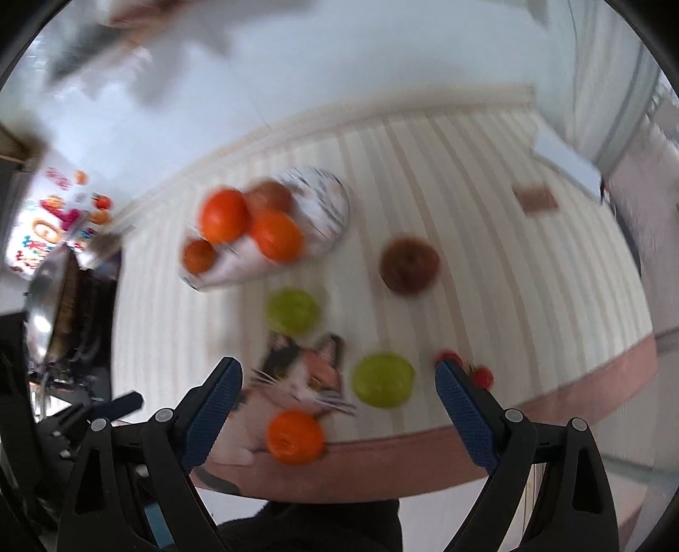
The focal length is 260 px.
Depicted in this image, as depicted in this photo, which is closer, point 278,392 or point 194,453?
point 194,453

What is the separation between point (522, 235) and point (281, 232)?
12.09 inches

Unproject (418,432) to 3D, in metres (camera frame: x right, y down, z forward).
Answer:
(0.087, 0.154, 0.241)

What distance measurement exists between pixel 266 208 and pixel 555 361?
1.335 ft

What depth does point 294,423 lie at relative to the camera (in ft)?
0.781

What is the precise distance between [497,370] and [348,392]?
0.558 ft

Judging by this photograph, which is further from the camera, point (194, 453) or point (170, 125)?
point (170, 125)

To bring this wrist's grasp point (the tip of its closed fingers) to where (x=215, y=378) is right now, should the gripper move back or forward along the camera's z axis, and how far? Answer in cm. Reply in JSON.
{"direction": "back", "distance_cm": 3.8}

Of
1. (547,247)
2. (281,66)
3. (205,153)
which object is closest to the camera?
(547,247)

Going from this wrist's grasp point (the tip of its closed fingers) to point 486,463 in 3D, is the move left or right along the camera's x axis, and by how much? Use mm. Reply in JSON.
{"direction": "right", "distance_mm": 45}

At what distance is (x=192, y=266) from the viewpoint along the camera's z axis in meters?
0.328

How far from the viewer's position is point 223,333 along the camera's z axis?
1.109 feet

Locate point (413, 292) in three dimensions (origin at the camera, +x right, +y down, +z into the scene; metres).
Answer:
(0.077, 0.004, 0.260)

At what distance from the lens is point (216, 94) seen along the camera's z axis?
30.2 centimetres

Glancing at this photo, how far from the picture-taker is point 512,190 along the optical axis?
299 millimetres

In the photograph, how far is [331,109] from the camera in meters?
0.379

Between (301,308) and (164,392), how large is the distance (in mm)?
289

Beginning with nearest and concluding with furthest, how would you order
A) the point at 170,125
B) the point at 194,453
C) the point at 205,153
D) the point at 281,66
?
the point at 194,453, the point at 281,66, the point at 170,125, the point at 205,153

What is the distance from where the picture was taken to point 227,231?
32.5 centimetres

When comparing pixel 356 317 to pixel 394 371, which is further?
pixel 356 317

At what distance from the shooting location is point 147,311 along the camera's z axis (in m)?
0.397

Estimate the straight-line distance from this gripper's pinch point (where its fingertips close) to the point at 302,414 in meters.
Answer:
0.161

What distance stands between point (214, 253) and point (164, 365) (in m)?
0.206

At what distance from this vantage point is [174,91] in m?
0.265

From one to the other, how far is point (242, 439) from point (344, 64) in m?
0.558

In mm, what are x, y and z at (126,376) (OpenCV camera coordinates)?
(-413, 173, 368)

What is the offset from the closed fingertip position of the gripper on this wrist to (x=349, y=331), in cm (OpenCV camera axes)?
(1.3, 1.3, 16.8)
